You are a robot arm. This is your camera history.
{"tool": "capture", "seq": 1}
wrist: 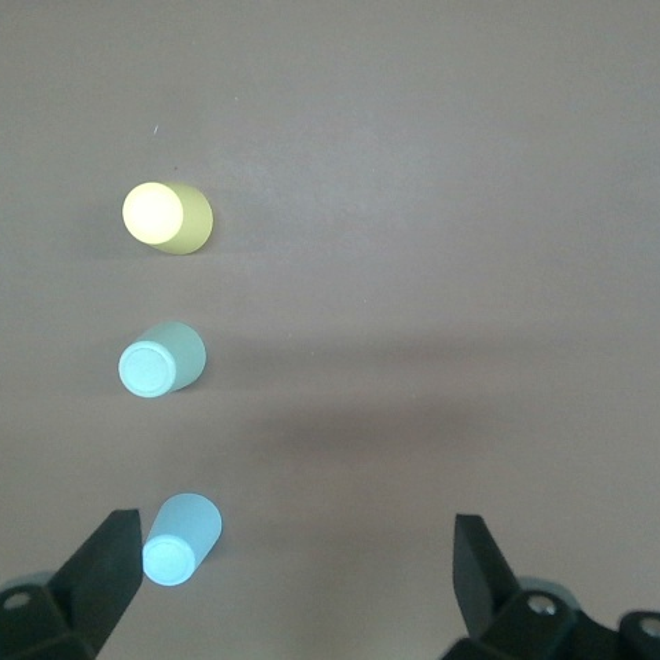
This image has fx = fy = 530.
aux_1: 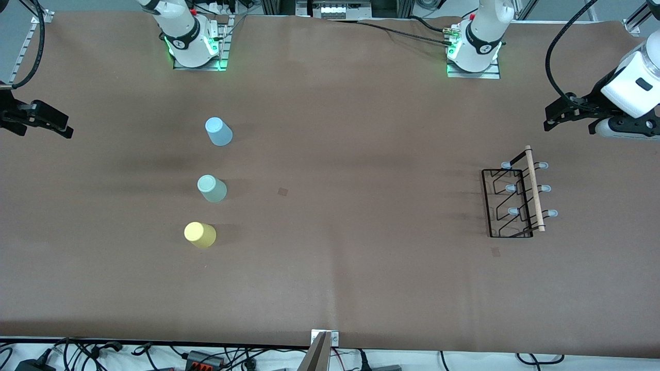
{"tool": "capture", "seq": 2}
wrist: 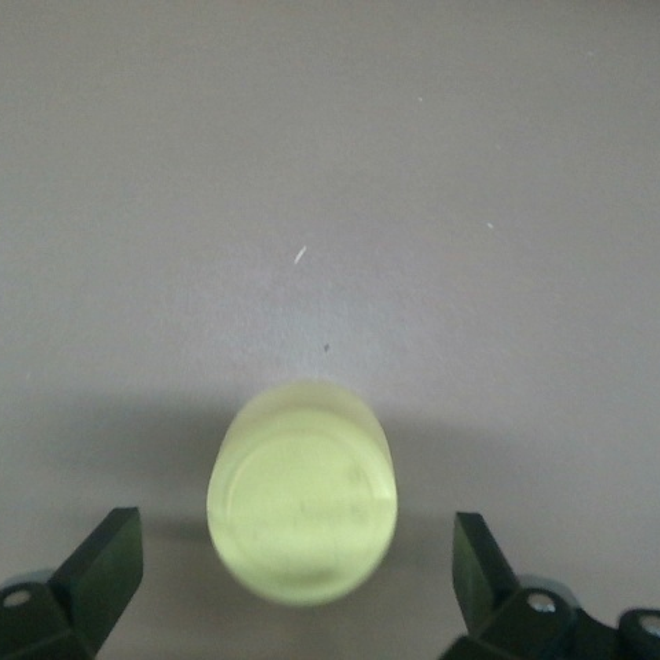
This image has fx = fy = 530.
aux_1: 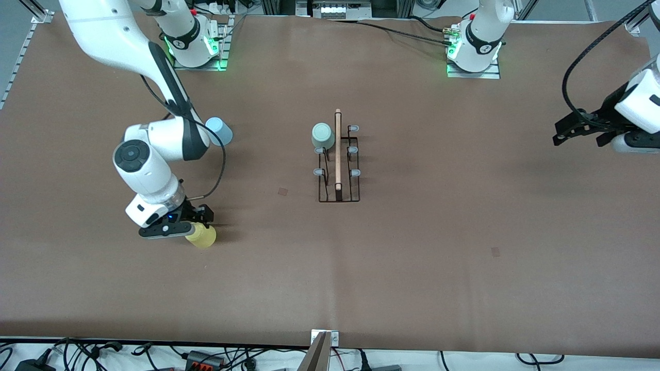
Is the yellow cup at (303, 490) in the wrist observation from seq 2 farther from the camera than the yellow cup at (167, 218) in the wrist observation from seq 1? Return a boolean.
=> false
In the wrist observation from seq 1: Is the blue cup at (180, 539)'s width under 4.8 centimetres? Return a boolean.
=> false
